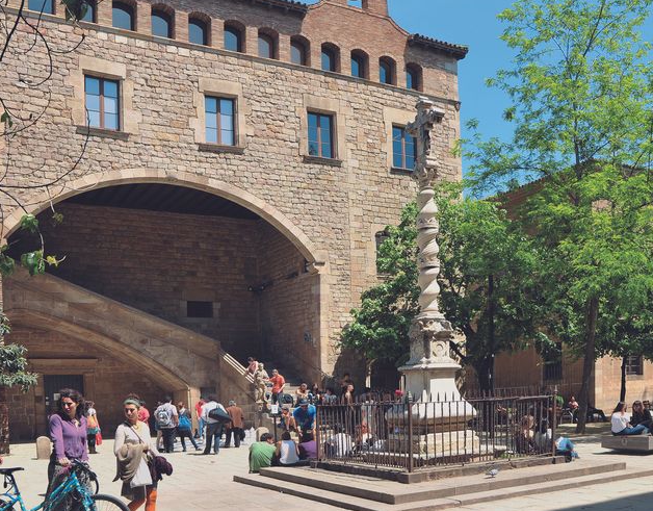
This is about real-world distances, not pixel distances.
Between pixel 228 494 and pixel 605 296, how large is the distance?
11.0m

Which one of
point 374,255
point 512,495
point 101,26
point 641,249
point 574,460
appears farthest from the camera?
point 374,255

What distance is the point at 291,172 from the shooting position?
24998 millimetres

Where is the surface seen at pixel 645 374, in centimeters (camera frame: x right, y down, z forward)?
(1219, 453, 2966)

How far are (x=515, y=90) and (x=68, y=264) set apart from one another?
1591 centimetres

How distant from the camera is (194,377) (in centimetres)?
2372

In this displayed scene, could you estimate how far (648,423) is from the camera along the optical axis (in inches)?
621

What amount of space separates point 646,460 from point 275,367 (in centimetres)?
1508

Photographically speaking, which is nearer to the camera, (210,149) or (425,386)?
(425,386)

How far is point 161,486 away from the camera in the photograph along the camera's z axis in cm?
1252

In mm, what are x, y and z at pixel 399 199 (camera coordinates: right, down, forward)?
(2632, -2025, 27319)

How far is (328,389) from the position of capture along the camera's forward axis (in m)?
23.9

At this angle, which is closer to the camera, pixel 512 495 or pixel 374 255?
pixel 512 495

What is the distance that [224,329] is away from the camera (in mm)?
28551

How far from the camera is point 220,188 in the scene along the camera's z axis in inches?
922

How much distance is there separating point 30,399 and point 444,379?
17.3 m

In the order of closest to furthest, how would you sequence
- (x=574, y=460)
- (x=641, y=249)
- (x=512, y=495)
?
(x=512, y=495) < (x=574, y=460) < (x=641, y=249)

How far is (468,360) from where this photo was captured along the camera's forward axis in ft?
75.0

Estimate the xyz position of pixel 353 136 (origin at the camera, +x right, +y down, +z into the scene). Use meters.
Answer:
(0.92, -4.14, 26.36)

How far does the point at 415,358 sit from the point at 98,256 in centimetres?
1744

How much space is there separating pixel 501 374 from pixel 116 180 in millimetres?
17560

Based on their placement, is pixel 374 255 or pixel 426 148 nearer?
pixel 426 148

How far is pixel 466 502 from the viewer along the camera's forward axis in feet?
31.5
